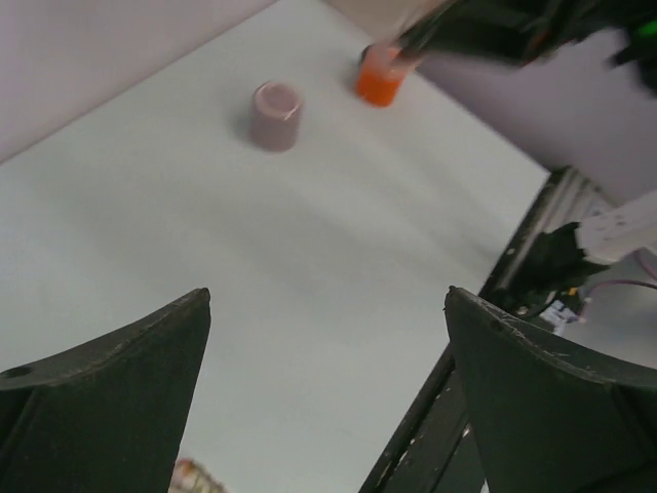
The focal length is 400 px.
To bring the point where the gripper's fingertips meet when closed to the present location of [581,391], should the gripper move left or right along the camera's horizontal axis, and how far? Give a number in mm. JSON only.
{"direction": "right", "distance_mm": 44}

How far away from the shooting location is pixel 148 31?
659 mm

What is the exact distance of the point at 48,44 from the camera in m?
0.545

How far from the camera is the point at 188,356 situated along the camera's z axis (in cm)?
12.5

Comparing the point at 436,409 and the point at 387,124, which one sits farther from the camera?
the point at 387,124

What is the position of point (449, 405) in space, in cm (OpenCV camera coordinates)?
(17.6, 23.4, 60.0)

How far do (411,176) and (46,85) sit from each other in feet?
1.988

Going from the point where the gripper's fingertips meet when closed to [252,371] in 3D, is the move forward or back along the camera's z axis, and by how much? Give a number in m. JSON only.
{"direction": "forward", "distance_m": 0.411}

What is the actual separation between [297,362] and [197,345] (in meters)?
0.463

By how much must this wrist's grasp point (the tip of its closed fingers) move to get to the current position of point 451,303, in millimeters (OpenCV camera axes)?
(44, 1, -7)

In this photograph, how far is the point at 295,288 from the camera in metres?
0.623

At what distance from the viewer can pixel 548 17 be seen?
0.709 ft

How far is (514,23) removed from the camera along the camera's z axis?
217 millimetres

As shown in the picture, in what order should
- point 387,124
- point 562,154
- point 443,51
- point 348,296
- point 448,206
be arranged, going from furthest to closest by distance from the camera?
point 562,154 → point 387,124 → point 448,206 → point 348,296 → point 443,51

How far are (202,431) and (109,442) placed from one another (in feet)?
1.616

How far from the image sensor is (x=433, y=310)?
0.663 metres

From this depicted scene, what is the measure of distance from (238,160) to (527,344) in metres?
0.660

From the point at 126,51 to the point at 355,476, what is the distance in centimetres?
73.9

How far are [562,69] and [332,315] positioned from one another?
634 millimetres

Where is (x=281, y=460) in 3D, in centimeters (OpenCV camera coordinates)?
(-6.6, 27.7, 52.3)

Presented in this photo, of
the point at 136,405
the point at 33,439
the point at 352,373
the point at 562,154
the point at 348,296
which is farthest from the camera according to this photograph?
the point at 562,154

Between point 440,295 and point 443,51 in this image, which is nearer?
point 443,51

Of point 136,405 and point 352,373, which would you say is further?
point 352,373

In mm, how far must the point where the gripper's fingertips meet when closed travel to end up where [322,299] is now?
481

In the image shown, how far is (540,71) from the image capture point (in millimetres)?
777

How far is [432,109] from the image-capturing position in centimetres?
85.4

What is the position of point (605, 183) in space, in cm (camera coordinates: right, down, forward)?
(58.9, -14.3, 85.6)
